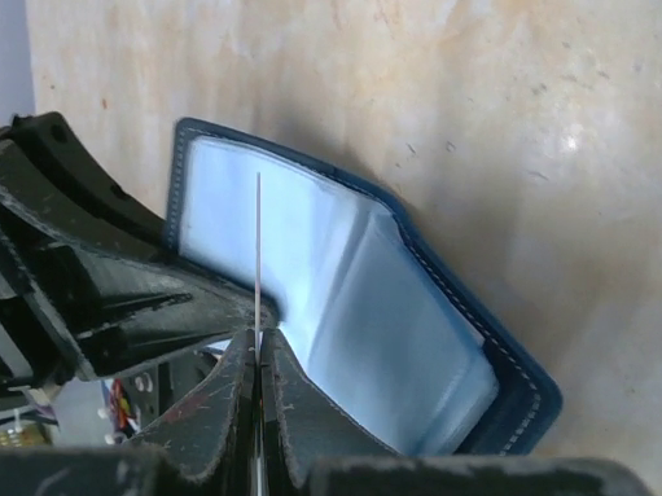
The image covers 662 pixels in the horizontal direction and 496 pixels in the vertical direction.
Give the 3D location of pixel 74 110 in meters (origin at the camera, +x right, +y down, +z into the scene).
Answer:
(-0.211, -0.113, 0.444)

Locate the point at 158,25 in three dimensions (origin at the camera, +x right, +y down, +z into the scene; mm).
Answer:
(-92, -119, 294)

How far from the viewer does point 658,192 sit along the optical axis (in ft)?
0.393

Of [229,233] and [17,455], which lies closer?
[17,455]

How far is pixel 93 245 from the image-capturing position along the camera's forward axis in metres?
0.195

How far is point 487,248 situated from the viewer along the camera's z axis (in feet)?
0.504

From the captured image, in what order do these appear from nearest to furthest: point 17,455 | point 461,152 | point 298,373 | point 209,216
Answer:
point 17,455 < point 298,373 < point 461,152 < point 209,216

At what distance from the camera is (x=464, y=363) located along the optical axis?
0.483ft

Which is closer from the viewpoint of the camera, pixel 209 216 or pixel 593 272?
pixel 593 272

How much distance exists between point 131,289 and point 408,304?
0.111 metres

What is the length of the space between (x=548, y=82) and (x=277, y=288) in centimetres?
11.6

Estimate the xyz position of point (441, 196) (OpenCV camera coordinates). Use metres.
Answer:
(0.031, -0.015, 0.163)

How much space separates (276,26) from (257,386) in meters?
0.155

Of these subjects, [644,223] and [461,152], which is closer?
[644,223]

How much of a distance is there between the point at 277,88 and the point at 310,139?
0.028 metres

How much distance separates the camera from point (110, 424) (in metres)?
0.466

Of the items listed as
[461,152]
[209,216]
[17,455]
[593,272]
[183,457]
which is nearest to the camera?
[17,455]

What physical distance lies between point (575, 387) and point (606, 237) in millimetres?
37

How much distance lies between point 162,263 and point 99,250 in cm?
2.3

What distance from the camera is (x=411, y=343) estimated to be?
16.2cm

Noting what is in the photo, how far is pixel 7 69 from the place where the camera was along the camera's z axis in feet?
1.868

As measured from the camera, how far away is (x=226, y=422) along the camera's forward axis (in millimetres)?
83

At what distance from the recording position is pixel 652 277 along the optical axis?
0.403ft
